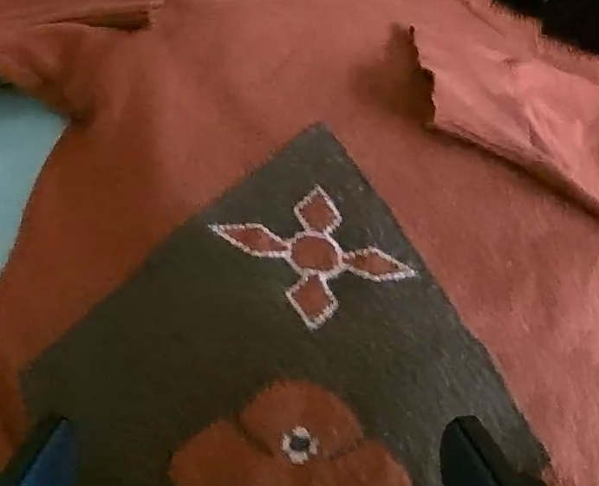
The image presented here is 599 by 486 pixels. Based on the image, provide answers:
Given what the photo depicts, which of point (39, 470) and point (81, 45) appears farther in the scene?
point (81, 45)

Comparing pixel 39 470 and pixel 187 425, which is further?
pixel 187 425

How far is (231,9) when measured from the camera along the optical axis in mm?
243

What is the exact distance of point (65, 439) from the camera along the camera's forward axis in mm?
101

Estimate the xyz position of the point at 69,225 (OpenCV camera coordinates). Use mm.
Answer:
(-78, -7, 171)

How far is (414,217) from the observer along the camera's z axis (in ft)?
0.671

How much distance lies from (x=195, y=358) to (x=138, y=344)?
18mm

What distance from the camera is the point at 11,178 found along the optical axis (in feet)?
0.595

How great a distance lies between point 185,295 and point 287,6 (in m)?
0.167

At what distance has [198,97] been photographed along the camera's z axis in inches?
8.06

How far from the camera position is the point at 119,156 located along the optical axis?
18.4cm

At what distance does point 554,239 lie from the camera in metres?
0.219

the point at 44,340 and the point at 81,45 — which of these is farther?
the point at 81,45

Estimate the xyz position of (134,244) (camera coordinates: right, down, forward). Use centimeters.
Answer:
(-5.4, 0.0, 17.1)

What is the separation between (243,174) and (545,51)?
0.231 m

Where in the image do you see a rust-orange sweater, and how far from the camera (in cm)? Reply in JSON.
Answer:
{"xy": [270, 68], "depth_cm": 22.8}

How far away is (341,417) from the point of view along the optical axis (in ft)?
0.504

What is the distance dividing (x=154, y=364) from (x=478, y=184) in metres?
0.153
